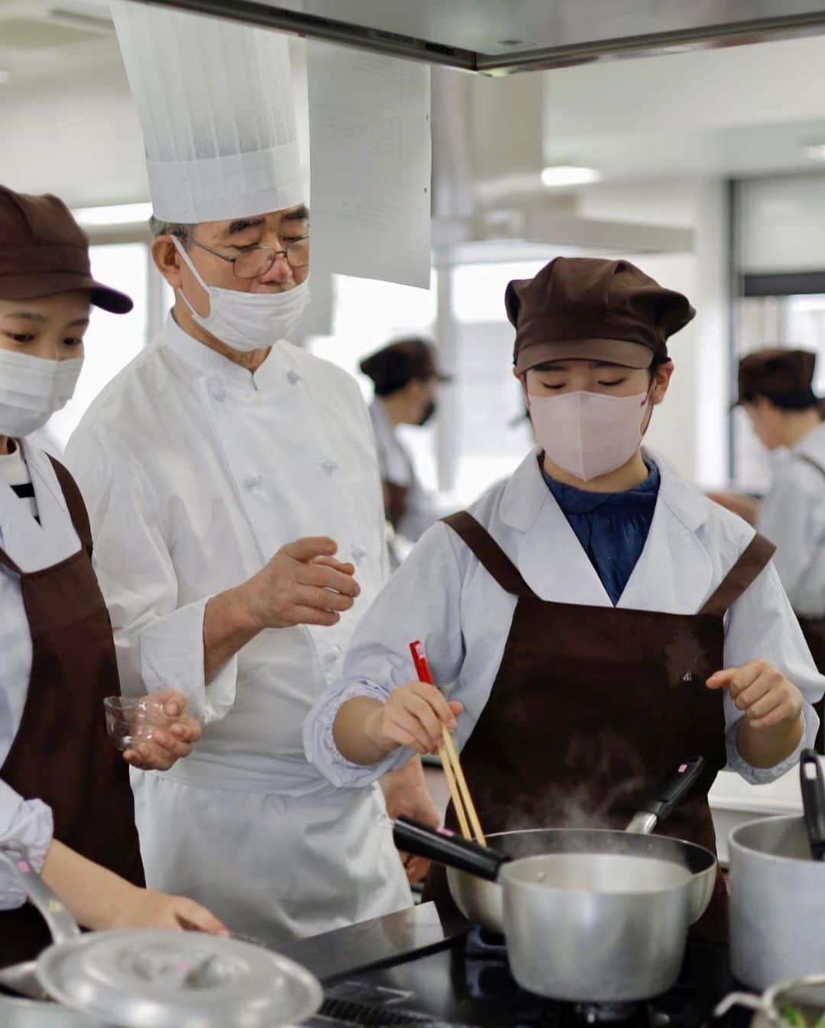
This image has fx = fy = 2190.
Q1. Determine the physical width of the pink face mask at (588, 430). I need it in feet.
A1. 0.4

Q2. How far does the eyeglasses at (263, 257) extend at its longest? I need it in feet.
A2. 0.5

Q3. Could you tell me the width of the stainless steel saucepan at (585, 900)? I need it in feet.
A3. 0.5

